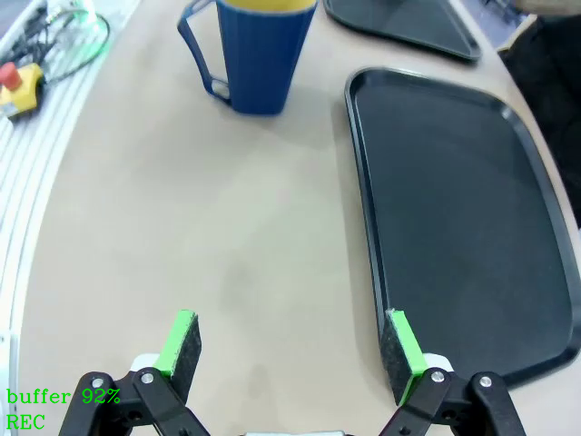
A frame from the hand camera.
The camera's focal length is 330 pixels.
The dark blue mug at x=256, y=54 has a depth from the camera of 223 millimeters.
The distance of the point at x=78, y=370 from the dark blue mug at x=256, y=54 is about 270 millimeters.
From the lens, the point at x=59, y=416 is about 169 millimeters away.
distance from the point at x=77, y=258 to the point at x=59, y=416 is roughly 128 millimeters
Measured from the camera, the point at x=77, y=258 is 223 millimeters away.
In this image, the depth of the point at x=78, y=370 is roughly 188 millimeters.
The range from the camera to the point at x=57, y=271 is 216 millimeters.
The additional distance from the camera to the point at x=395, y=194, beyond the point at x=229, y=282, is 46 millimeters.
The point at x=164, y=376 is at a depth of 84 millimeters.
